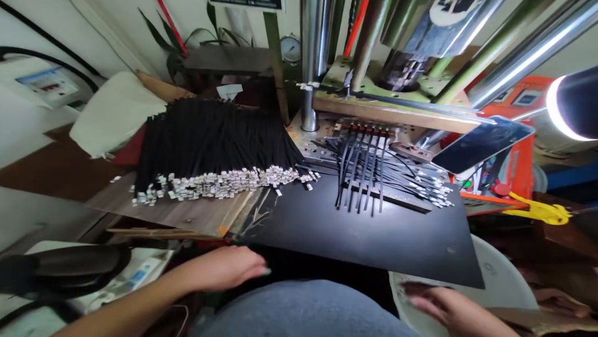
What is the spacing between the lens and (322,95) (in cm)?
27.0

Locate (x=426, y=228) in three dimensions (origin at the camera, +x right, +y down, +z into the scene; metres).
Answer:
(0.253, 0.158, 0.300)

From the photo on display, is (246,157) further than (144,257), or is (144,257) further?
(144,257)

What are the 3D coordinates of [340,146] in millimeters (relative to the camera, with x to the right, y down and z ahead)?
(110, -73, 419)

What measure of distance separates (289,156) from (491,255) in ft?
2.874

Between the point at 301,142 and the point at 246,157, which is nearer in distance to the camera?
the point at 246,157

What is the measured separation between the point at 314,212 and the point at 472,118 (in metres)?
0.336

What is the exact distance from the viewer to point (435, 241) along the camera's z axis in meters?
0.284

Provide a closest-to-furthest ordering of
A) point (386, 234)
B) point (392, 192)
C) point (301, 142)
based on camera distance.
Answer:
point (386, 234), point (392, 192), point (301, 142)

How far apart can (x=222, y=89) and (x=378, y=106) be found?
953 mm

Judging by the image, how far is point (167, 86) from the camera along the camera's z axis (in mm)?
726

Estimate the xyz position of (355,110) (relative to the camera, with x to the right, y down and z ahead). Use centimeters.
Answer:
(9.3, -12.3, 26.2)

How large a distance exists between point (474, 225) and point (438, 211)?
3.991ft

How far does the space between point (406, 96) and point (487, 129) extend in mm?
207

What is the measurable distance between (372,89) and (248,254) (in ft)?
1.407

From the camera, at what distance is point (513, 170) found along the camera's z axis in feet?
1.343

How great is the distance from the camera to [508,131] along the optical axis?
0.937 feet

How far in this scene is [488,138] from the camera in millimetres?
304

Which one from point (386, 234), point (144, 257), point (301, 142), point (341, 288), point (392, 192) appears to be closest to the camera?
point (341, 288)

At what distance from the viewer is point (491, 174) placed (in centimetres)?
41.4

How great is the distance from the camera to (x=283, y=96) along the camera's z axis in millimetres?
414

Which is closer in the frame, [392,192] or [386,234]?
[386,234]

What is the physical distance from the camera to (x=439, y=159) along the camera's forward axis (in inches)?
15.13
